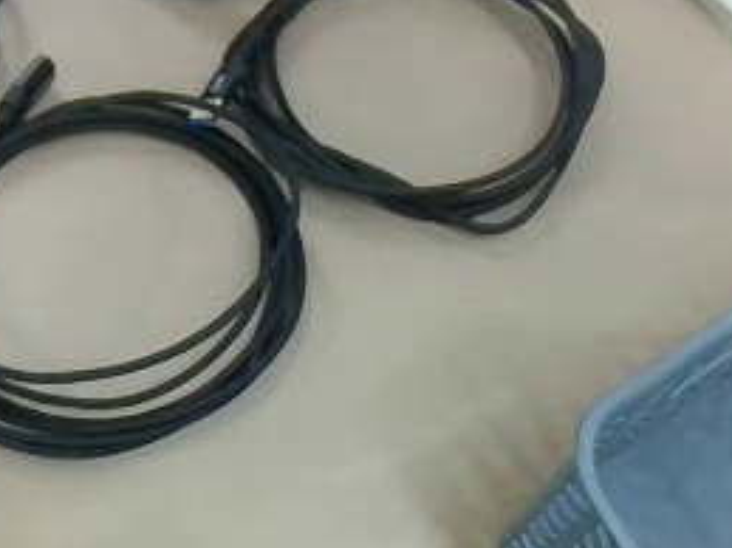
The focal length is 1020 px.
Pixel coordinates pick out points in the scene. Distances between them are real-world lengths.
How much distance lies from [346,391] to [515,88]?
182 mm

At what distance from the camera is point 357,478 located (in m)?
0.400

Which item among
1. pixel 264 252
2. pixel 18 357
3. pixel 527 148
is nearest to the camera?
pixel 18 357

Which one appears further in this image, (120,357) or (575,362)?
(575,362)

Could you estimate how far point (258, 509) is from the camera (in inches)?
15.28

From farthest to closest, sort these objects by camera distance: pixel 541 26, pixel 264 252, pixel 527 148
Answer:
pixel 541 26 → pixel 527 148 → pixel 264 252

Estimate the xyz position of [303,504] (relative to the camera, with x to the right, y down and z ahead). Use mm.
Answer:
(-24, 90, 392)

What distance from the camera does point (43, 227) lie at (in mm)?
428

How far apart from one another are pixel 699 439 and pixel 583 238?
105 mm

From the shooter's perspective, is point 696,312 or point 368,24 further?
point 368,24

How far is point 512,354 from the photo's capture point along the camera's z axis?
434 mm

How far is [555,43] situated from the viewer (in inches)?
19.70

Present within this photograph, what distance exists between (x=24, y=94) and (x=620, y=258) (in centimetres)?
28.2

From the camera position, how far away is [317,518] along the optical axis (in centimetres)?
39.0

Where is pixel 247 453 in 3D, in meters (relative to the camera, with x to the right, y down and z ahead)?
(-0.047, 0.071, 0.398)

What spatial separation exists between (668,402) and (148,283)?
216mm

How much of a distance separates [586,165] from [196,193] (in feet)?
0.607

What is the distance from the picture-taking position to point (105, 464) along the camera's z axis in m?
0.386

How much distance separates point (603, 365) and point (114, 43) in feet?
0.894

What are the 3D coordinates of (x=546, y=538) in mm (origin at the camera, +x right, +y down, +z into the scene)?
(63, 88, 335)

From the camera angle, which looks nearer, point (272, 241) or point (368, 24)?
point (272, 241)

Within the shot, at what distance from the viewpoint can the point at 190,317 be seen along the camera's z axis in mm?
419

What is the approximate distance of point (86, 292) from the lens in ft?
1.369
